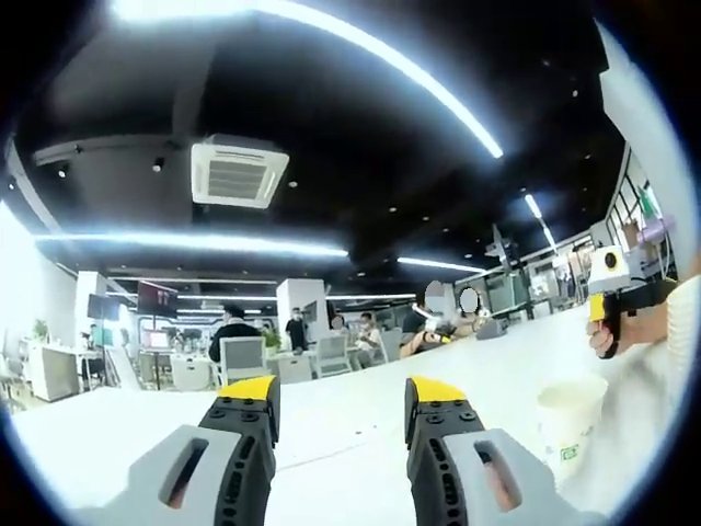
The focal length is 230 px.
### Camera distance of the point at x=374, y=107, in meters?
approximately 1.771 meters

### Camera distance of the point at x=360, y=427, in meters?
approximately 0.345 meters

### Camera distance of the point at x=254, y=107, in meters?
approximately 1.607 meters

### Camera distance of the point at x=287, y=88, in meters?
approximately 1.480 meters

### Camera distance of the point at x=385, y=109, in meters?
approximately 1.785 meters

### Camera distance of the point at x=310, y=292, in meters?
approximately 5.760 meters

